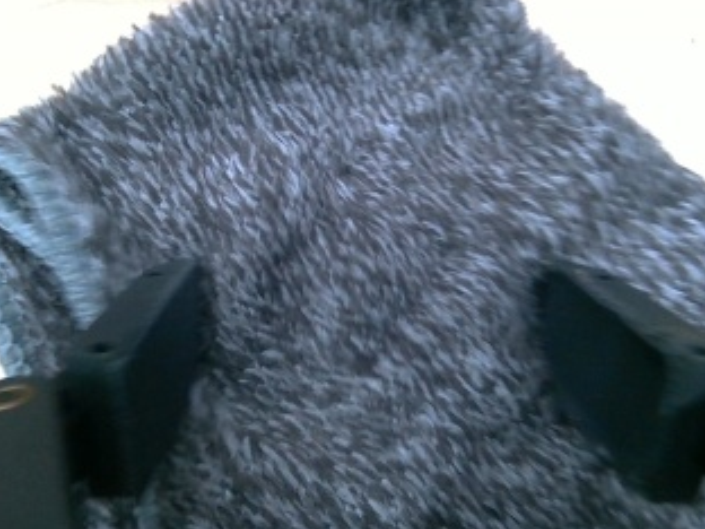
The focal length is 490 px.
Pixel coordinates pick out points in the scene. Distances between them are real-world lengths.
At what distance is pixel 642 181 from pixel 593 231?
0.90 inches

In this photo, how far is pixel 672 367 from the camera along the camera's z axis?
2.67 inches

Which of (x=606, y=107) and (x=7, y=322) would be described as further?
(x=606, y=107)

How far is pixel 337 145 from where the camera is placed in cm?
12.7

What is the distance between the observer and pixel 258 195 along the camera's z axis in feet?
0.371

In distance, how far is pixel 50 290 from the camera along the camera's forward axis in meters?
0.097

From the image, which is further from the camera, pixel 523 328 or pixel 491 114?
pixel 491 114

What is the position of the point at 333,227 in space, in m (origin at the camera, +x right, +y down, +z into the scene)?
(-0.005, -0.009, 0.115)

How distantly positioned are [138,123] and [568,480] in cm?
12.0

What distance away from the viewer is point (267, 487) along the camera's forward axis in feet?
0.292

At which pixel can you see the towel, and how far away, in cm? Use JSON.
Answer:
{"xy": [358, 166], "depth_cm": 12.4}

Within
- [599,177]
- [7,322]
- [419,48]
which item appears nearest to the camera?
[7,322]

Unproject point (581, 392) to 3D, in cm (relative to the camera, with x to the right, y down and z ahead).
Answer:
(4.0, 2.3, 8.8)

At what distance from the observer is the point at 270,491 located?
8.9cm

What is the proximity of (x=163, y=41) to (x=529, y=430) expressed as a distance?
120 millimetres

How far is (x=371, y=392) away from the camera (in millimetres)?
98

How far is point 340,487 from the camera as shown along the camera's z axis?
90mm
